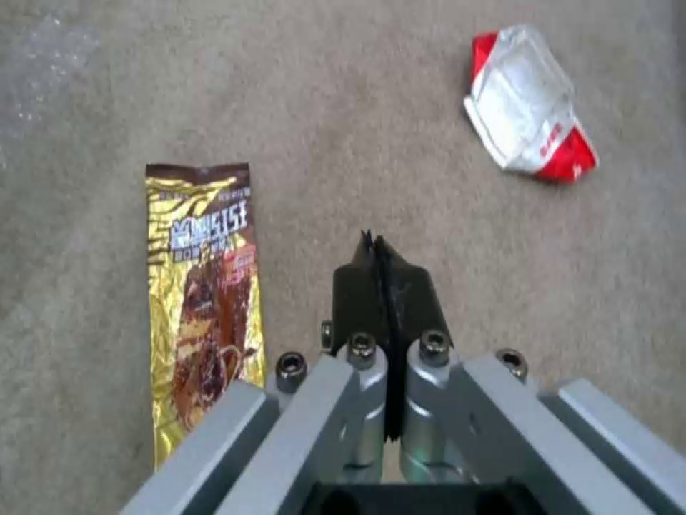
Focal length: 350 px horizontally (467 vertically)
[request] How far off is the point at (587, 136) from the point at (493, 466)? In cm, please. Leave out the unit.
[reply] 43.5
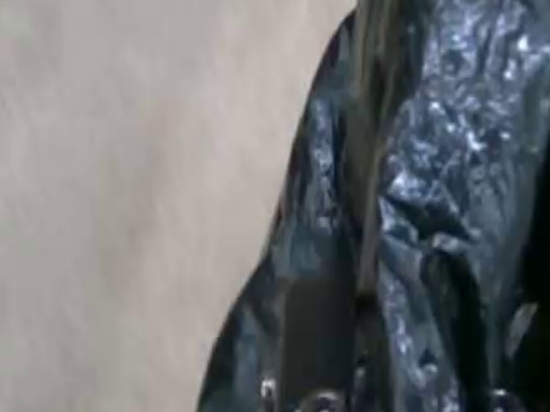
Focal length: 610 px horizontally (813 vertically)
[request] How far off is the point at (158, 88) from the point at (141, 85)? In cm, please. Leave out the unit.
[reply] 1.1
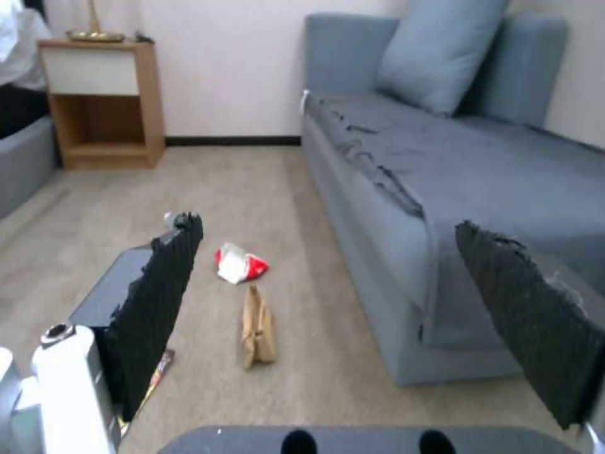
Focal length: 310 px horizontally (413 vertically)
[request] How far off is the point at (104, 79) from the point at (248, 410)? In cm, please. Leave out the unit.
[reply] 135.2
